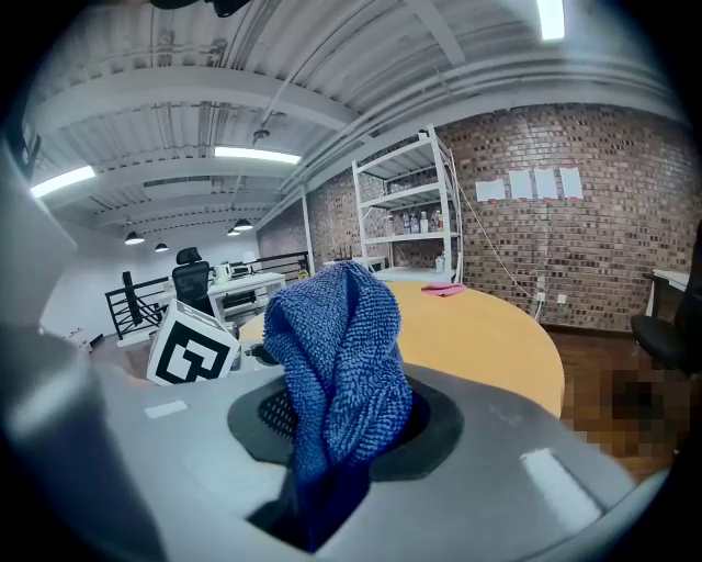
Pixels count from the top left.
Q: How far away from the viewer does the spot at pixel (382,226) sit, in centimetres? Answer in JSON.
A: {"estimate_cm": 240.3}
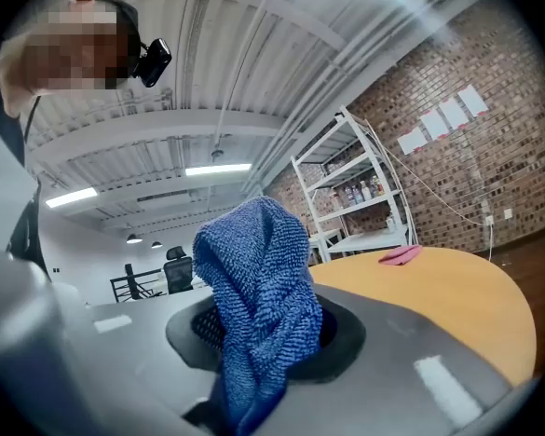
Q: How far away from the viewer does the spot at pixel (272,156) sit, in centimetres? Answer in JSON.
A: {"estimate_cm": 282.4}
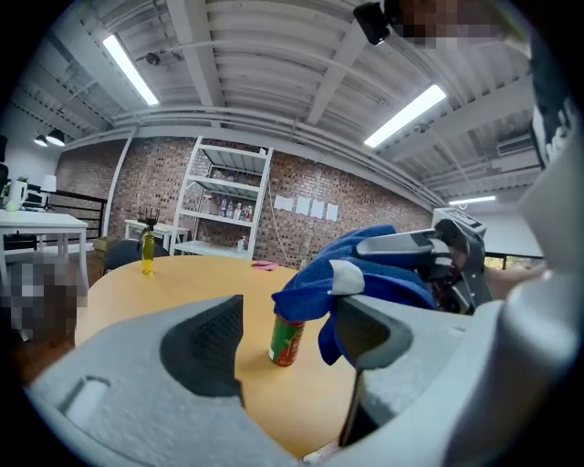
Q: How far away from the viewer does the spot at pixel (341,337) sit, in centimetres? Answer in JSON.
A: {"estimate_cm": 7.6}
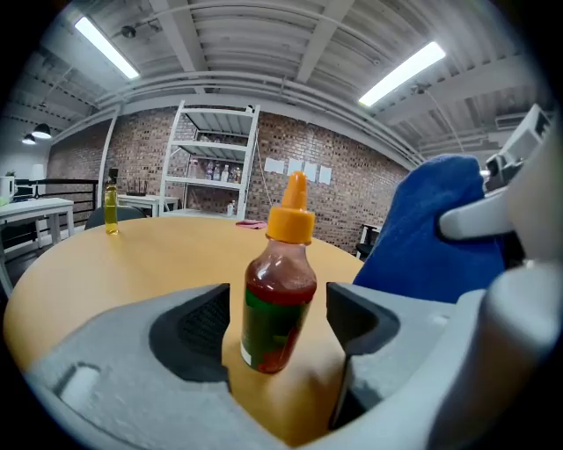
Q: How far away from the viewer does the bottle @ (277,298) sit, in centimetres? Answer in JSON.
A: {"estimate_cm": 7.3}
